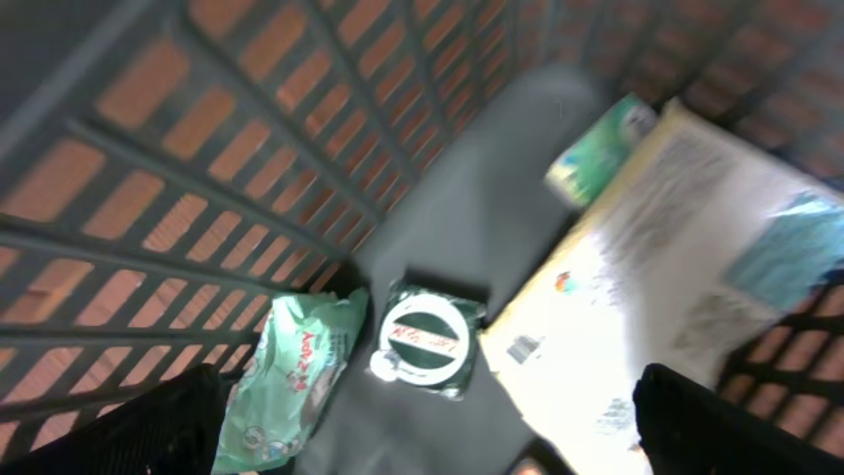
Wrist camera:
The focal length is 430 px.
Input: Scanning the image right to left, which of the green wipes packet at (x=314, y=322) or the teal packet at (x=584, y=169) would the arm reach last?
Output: the green wipes packet
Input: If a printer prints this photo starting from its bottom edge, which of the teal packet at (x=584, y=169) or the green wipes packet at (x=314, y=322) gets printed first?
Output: the green wipes packet
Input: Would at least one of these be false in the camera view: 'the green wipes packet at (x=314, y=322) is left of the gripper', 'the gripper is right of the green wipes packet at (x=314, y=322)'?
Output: no
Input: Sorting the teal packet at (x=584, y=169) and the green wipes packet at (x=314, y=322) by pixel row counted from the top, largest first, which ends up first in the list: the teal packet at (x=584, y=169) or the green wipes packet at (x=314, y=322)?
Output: the green wipes packet
